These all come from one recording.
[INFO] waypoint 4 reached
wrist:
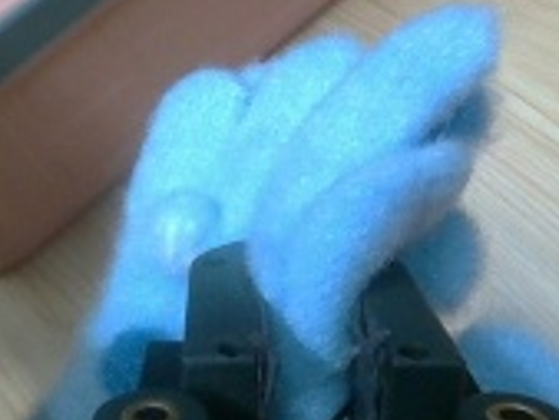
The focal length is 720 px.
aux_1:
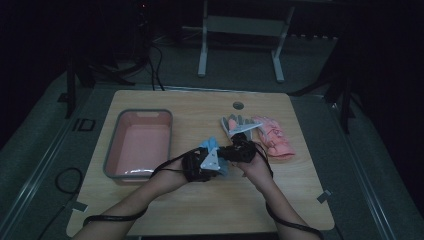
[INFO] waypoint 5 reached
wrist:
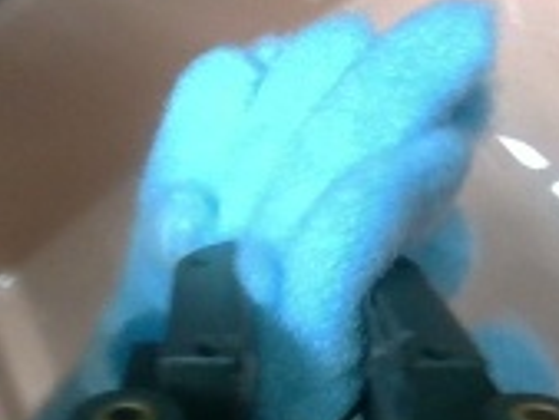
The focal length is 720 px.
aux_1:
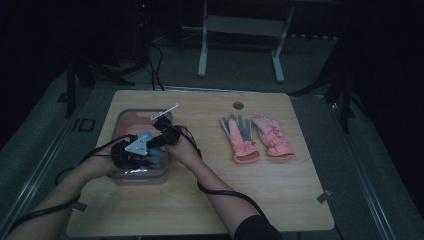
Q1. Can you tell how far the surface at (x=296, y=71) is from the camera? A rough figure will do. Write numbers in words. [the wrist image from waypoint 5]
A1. eleven centimetres

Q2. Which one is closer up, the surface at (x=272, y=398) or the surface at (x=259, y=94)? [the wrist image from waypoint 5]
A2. the surface at (x=272, y=398)

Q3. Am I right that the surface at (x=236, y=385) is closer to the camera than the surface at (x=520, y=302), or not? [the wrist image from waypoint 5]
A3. yes

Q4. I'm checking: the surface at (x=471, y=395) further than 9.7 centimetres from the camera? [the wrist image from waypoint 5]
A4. no

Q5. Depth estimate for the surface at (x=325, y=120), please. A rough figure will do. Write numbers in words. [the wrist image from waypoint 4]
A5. ten centimetres

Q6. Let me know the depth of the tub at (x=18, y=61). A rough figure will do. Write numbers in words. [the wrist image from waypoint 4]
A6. twenty-one centimetres

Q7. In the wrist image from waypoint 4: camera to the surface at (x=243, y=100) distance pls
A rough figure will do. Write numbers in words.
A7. eleven centimetres

